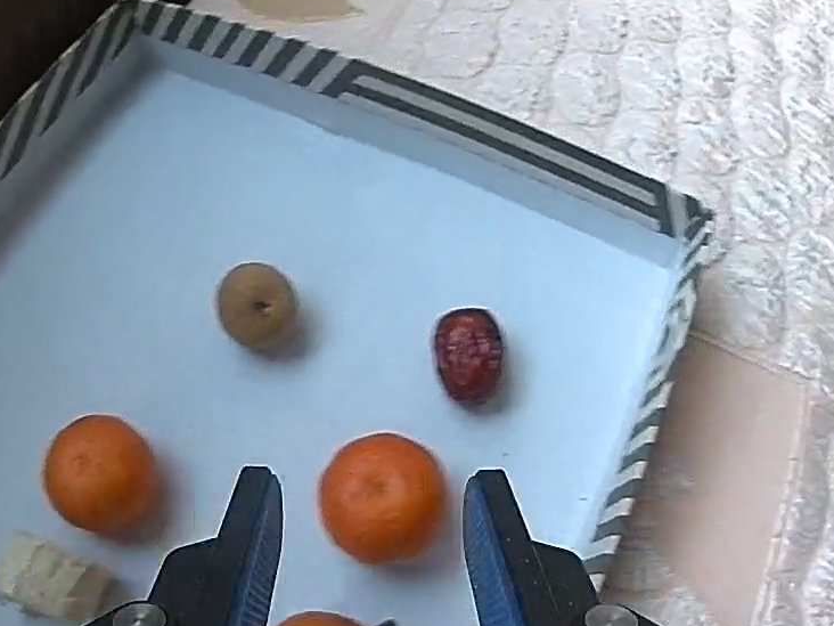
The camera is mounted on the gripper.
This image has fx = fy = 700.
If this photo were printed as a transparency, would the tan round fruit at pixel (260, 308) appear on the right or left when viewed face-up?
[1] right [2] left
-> 2
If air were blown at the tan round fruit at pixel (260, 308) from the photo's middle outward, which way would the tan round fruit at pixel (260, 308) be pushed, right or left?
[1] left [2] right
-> 1
